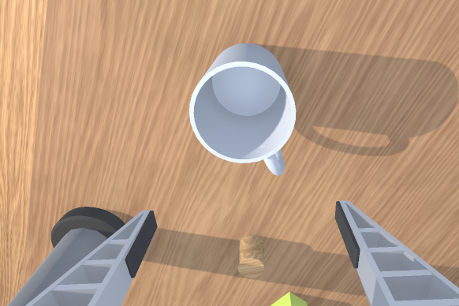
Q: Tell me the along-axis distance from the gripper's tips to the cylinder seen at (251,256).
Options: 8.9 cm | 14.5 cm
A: 14.5 cm
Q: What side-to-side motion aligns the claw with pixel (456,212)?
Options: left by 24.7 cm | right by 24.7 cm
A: right by 24.7 cm
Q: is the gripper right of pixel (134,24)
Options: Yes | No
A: Yes
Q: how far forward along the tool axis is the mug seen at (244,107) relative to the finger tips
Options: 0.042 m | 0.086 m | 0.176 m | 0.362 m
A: 0.176 m
